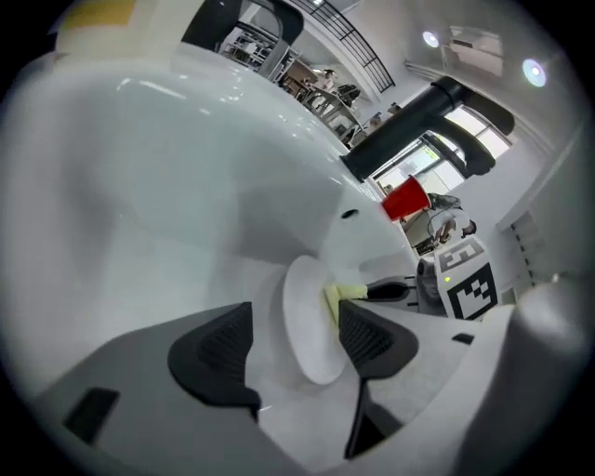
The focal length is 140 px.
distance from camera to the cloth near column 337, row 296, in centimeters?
It's roughly 18.4 cm from the lens.

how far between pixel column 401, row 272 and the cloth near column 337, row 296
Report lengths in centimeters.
About 21.6 cm, straight-line.

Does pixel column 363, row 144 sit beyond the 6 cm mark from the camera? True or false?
True

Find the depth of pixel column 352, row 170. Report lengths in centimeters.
Maybe 14.8 cm.

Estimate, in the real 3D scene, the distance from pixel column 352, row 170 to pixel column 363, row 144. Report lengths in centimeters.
roughly 3.4 cm

